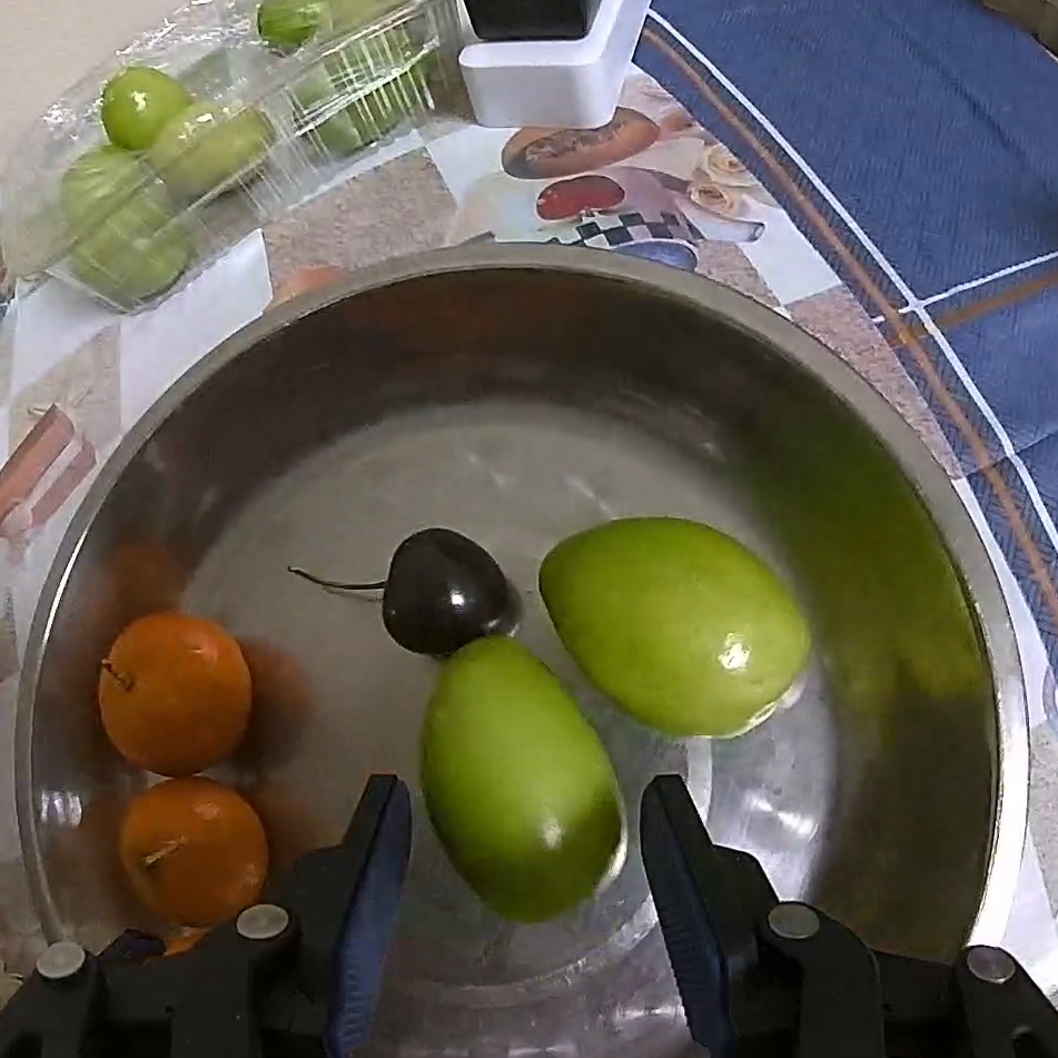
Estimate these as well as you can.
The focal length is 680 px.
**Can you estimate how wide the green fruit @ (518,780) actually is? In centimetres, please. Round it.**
3 cm

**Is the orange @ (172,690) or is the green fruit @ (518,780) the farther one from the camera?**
the orange

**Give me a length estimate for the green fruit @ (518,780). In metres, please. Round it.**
0.05 m

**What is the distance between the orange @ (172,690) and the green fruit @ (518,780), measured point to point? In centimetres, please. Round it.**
8 cm

